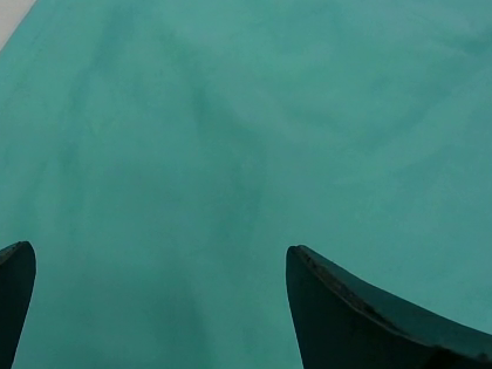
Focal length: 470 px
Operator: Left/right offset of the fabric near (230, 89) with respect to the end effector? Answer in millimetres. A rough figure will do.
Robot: Right: 32 millimeters
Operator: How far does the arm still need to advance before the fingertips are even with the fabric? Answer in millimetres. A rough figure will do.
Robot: 133 millimeters
